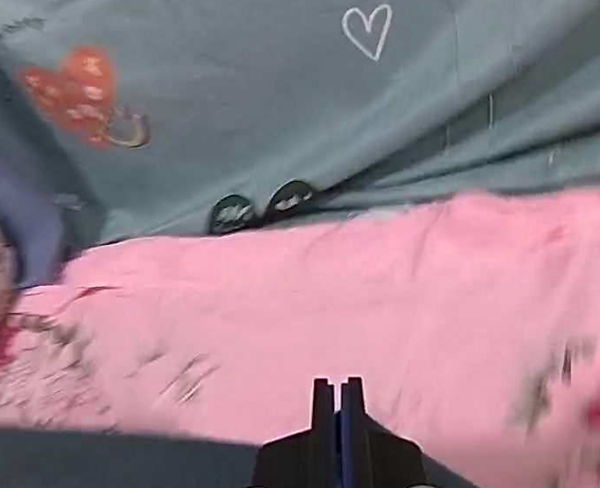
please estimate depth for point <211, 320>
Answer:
Around 47.8 centimeters
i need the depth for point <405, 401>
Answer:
Around 33.6 centimeters
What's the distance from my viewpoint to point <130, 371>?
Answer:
Around 47.2 centimeters
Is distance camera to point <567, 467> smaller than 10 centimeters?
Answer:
No
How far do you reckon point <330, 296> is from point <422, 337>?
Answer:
Around 9.7 centimeters
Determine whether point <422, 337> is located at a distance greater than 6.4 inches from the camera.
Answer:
Yes
